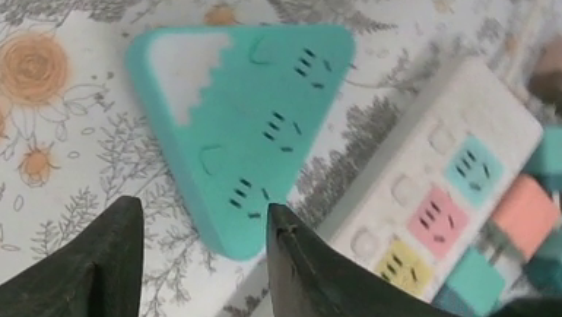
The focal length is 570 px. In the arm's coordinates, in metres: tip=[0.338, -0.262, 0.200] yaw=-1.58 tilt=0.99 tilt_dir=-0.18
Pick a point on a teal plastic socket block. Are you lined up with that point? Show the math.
Teal plastic socket block: pixel (238, 98)
Spot straight below the gripper: (125, 203)
Error right in the image ≈ 0.055 m
Error up in the image ≈ 0.057 m
Image right, in the arm's axes = (cos(yaw), sin(yaw)) = (cos(-1.58), sin(-1.58)) = (-0.009, -1.000)
Image up, in the arm's axes = (-sin(yaw), cos(yaw)) = (1.000, -0.009)
Move = error right × image right + error up × image up = 0.055 × (-0.009, -1.000) + 0.057 × (1.000, -0.009) = (0.057, -0.056) m
Target = tip + move = (0.338, -0.262) + (0.057, -0.056) = (0.395, -0.318) m
Distance to move = √(0.057² + (-0.056)²) = 0.080 m
Lined up (within 0.02 m)? 0.080 ≥ 0.02, so no
